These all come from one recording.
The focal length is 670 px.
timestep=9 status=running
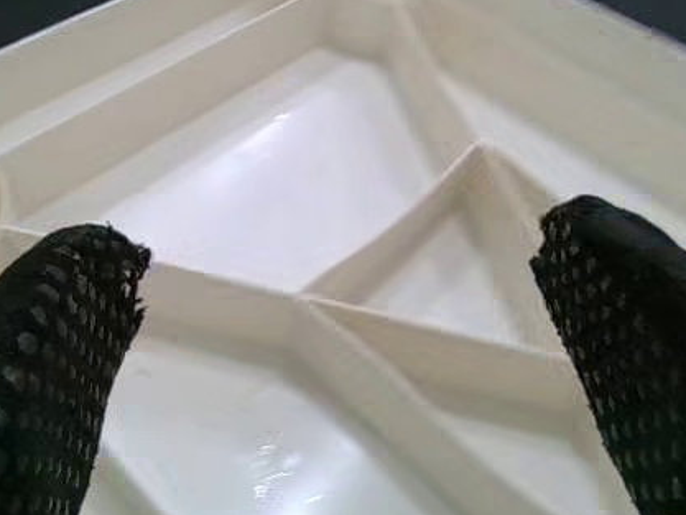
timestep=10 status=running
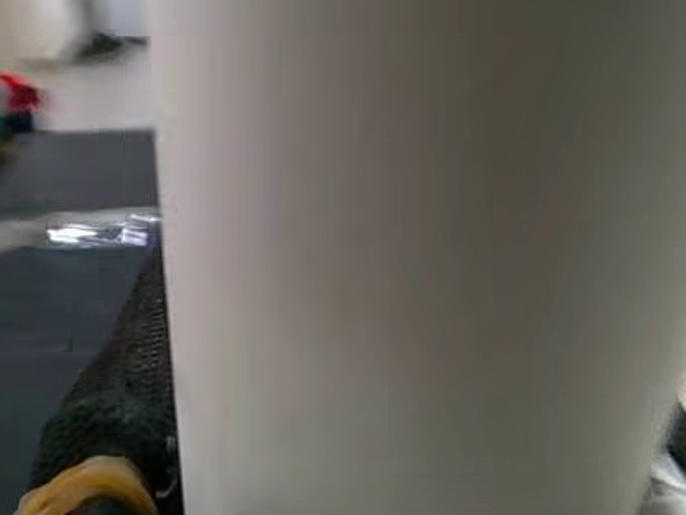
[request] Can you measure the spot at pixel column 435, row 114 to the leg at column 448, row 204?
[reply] approx. 0.3 inches
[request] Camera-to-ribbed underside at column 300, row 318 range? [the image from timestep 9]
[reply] approx. 7.6 inches
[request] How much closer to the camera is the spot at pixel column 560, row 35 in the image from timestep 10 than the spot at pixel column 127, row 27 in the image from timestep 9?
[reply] 8.4 inches
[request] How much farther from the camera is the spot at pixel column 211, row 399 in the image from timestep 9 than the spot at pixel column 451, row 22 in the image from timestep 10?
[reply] 5.6 inches
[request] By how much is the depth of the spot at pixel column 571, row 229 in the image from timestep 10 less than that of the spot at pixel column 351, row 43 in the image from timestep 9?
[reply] 9.6 inches
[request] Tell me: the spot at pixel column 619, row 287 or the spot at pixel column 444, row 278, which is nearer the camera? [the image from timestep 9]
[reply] the spot at pixel column 619, row 287
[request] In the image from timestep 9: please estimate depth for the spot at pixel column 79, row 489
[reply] approx. 3.0 inches
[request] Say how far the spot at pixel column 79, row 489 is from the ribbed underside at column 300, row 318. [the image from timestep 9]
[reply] approx. 4.7 inches
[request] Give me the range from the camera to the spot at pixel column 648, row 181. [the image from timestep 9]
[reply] approx. 10.1 inches
